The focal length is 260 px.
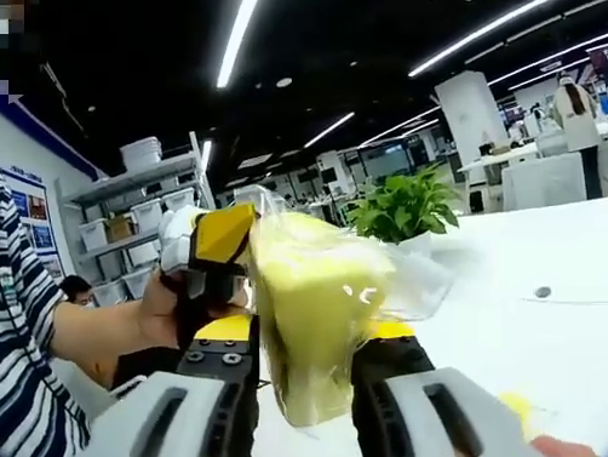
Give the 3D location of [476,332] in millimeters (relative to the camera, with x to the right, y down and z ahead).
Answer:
(320, 204, 370)

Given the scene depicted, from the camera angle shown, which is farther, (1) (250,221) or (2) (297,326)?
(1) (250,221)

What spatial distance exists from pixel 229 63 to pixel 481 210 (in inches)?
141.19

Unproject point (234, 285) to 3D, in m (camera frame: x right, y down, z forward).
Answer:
(-0.054, 0.045, 0.191)

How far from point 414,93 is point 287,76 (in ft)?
10.049

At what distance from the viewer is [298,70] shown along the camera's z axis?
9.927 feet

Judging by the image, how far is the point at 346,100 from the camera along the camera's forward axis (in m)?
4.350

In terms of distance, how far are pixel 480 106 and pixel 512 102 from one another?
999 millimetres

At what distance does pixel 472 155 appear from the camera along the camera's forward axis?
155.85 inches

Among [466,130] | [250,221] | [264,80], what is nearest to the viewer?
[250,221]

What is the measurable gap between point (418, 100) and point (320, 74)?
2.679 meters

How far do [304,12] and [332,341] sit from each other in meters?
2.818

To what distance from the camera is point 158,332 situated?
211 mm

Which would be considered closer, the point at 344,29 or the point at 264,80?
the point at 344,29

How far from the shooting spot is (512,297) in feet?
1.278

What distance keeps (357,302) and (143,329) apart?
24.6 centimetres

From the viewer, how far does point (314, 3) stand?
1.742 metres

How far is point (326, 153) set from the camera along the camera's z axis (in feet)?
16.993

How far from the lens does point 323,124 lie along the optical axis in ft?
15.891

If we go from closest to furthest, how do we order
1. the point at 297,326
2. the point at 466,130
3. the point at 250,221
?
the point at 297,326
the point at 250,221
the point at 466,130

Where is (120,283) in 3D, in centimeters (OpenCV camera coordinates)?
(-165.2, 54.0, 184.7)

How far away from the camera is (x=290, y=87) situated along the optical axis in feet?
11.243

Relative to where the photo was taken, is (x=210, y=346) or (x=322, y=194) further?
(x=322, y=194)
